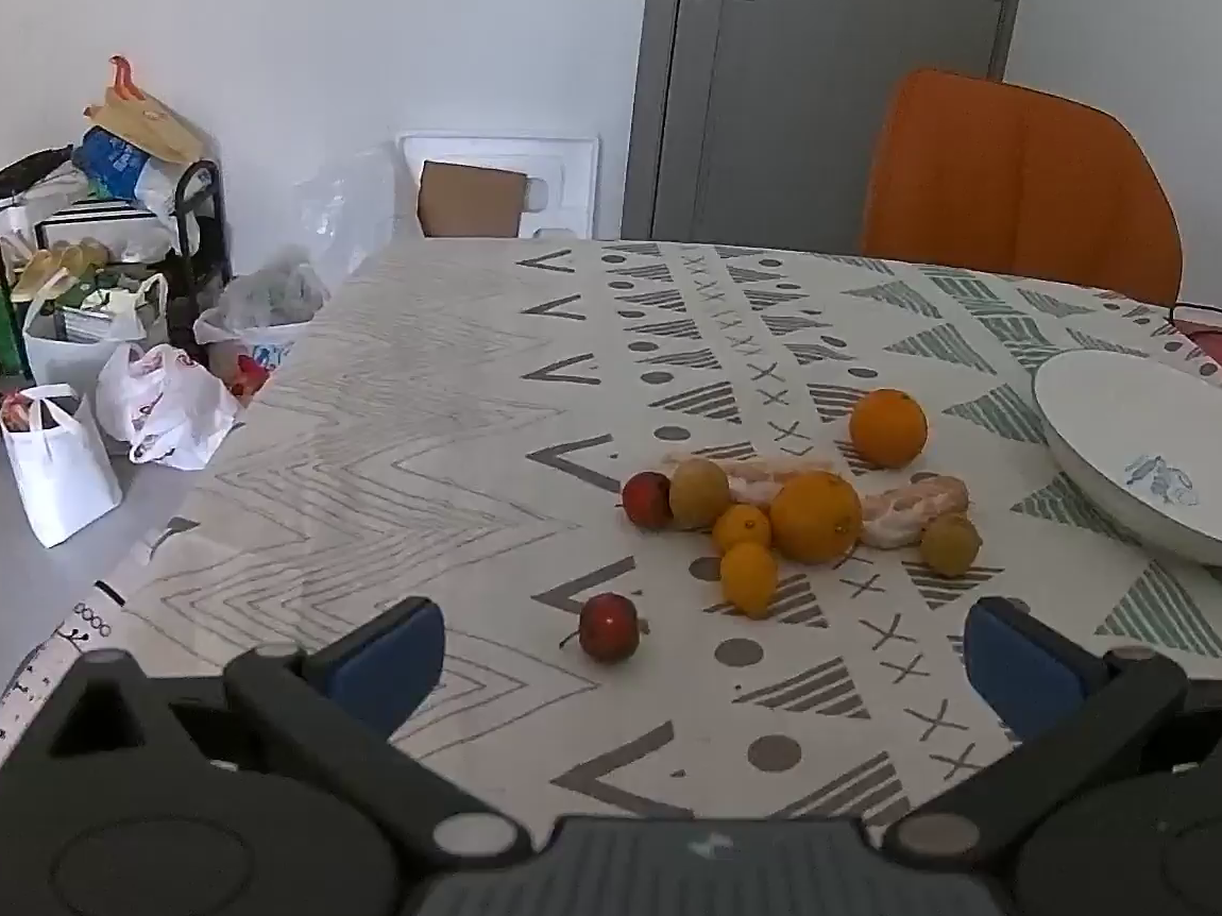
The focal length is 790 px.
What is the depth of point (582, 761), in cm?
23.8
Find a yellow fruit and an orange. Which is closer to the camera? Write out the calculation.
Yellow fruit: pixel (813, 514), depth ≈ 32.4 cm
Orange: pixel (889, 428), depth ≈ 39.9 cm
Compare the depths: 32.4 < 39.9
Closer: yellow fruit
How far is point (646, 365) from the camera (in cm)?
45.8
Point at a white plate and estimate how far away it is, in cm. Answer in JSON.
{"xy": [1161, 447], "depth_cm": 45.4}
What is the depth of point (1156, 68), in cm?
123.0
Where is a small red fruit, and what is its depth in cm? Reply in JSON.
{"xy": [648, 491], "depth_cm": 33.8}
